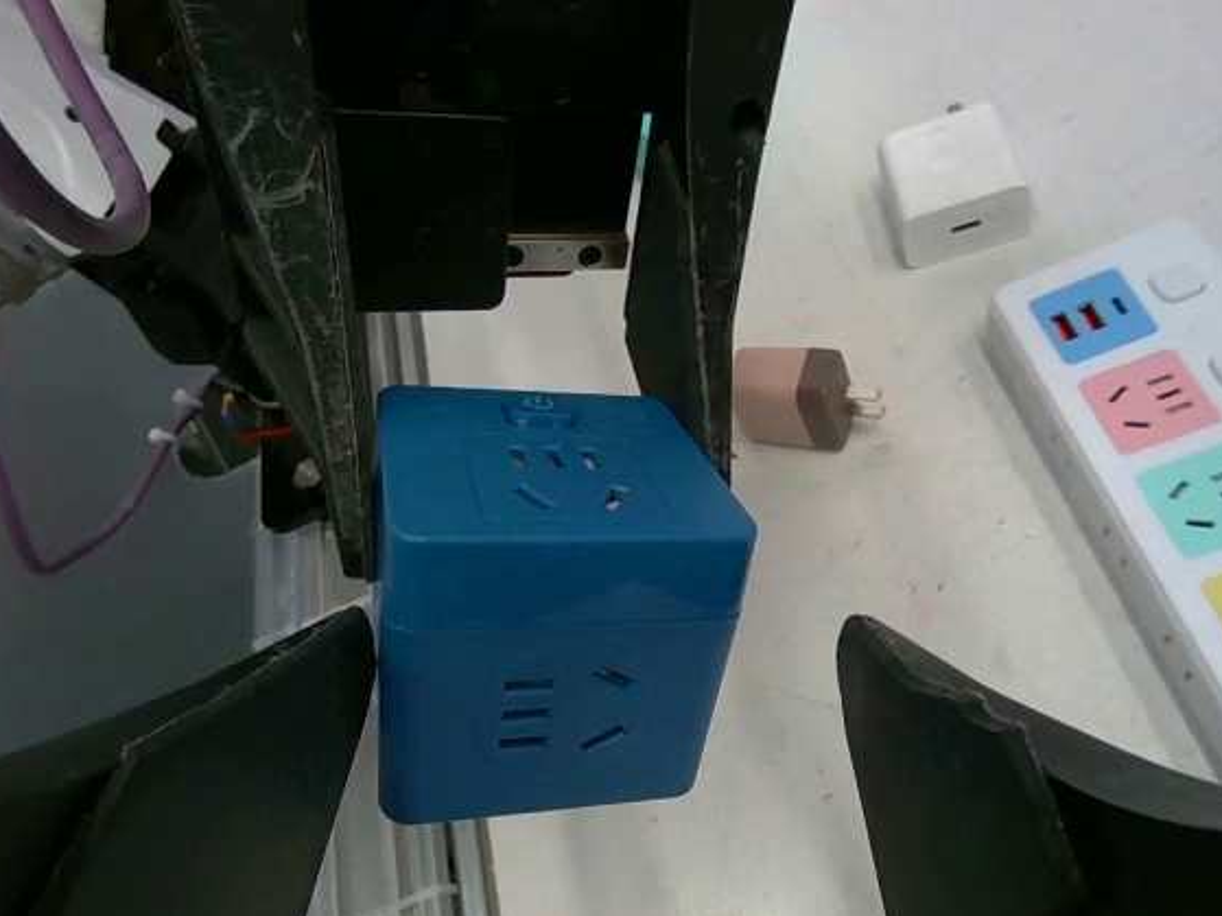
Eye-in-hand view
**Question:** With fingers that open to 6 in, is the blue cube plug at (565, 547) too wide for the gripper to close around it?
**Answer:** No.

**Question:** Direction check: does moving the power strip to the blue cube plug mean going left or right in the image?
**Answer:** left

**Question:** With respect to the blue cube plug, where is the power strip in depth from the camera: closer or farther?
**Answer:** farther

